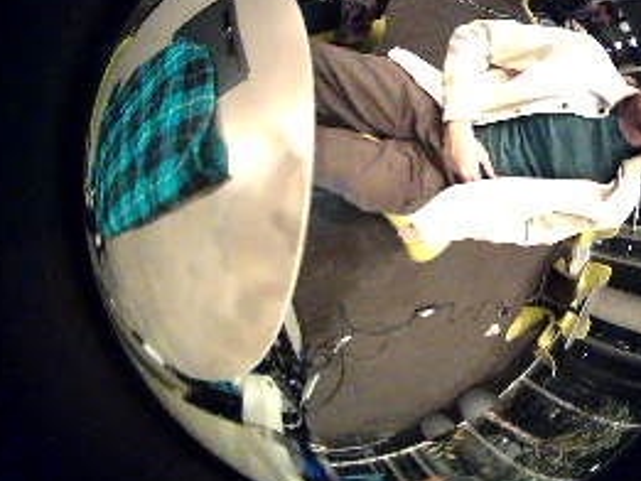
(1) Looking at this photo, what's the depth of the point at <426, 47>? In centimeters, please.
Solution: The point at <426, 47> sits about 60.4cm away.
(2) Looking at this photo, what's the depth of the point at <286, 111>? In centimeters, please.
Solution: The point at <286, 111> sits about 20.7cm away.
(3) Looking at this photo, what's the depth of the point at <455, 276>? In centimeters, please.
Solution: The point at <455, 276> sits about 109.4cm away.
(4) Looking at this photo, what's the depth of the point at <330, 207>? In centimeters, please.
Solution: The point at <330, 207> sits about 97.4cm away.
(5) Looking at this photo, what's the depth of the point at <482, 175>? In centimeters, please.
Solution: The point at <482, 175> sits about 29.0cm away.
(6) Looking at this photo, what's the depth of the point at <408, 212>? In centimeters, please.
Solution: The point at <408, 212> sits about 40.5cm away.
